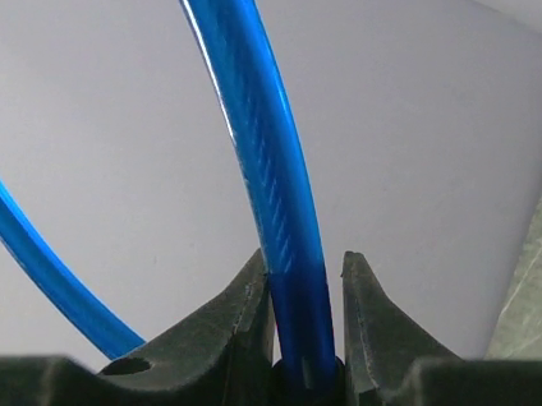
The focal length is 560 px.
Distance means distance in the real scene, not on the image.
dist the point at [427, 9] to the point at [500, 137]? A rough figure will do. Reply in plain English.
Roughly 197 mm.

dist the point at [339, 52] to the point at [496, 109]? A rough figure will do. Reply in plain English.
Roughly 227 mm.

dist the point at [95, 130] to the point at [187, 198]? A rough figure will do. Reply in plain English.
Roughly 137 mm.

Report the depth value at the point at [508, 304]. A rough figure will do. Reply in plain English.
703 mm from the camera.

